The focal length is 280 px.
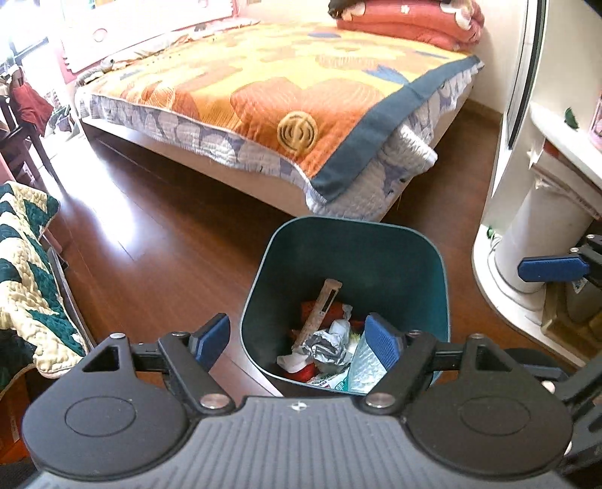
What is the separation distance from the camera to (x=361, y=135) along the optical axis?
1.192ft

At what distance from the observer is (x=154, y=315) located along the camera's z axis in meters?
0.60

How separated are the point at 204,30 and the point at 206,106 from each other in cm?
165.6

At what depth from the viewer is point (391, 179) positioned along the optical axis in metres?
0.42

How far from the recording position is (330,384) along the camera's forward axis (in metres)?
0.41

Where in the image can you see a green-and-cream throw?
(22, 271)

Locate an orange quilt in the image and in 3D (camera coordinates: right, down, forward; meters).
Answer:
[301,112], at (0.005, -0.206, 0.388)

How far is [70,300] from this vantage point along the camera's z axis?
51.0 cm

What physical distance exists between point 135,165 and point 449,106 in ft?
4.00

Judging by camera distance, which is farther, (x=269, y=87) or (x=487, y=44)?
(x=487, y=44)

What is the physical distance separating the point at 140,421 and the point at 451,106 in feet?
2.55

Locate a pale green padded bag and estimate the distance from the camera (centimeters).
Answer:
(359,367), 40.6 centimeters

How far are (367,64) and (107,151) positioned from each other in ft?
4.69

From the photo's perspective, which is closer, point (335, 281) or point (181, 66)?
point (335, 281)

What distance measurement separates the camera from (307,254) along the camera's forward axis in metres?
0.42

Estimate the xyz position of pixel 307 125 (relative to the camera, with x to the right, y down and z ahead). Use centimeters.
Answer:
(1.4, -18.3, 38.7)

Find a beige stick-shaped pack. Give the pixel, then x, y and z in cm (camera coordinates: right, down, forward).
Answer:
[320, 308], at (3.8, 10.0, 47.5)

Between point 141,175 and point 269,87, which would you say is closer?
point 269,87

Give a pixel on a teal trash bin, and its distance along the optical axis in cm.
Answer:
(349, 256), 42.2 cm

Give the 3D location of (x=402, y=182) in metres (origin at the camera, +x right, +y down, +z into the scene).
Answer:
(0.174, -0.112, 0.438)

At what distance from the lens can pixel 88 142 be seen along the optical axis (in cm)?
141.0

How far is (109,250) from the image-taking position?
750 millimetres
